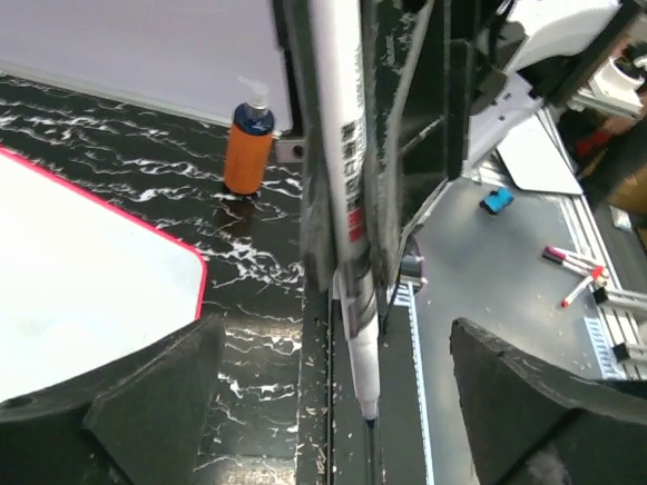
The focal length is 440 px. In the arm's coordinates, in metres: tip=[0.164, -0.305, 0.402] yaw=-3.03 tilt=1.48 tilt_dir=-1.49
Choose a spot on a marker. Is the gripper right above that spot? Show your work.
Marker: pixel (335, 27)
Going straight down, the gripper lands at: (333, 327)
Error right in the image ≈ -0.025 m
Error up in the image ≈ 0.031 m
Image right, in the arm's axes = (cos(yaw), sin(yaw)) = (cos(-3.03), sin(-3.03)) = (-0.994, -0.111)
Image up, in the arm's axes = (-sin(yaw), cos(yaw)) = (0.111, -0.994)
Move = error right × image right + error up × image up = -0.025 × (-0.994, -0.111) + 0.031 × (0.111, -0.994) = (0.028, -0.028) m
Goal = tip + move = (0.164, -0.305) + (0.028, -0.028) = (0.192, -0.333) m
Distance to move = √(0.028² + (-0.028)²) = 0.040 m
Lined up (within 0.02 m)? 0.040 ≥ 0.02, so no
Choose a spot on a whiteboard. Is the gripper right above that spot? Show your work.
Whiteboard: pixel (86, 286)
Going straight down, the gripper lands at: (333, 327)
Error right in the image ≈ -0.166 m
Error up in the image ≈ 0.153 m
Image right, in the arm's axes = (cos(yaw), sin(yaw)) = (cos(-3.03), sin(-3.03)) = (-0.994, -0.111)
Image up, in the arm's axes = (-sin(yaw), cos(yaw)) = (0.111, -0.994)
Move = error right × image right + error up × image up = -0.166 × (-0.994, -0.111) + 0.153 × (0.111, -0.994) = (0.182, -0.134) m
Goal = tip + move = (0.164, -0.305) + (0.182, -0.134) = (0.346, -0.439) m
Distance to move = √(0.182² + (-0.134)²) = 0.226 m
Lined up (within 0.02 m)? 0.226 ≥ 0.02, so no
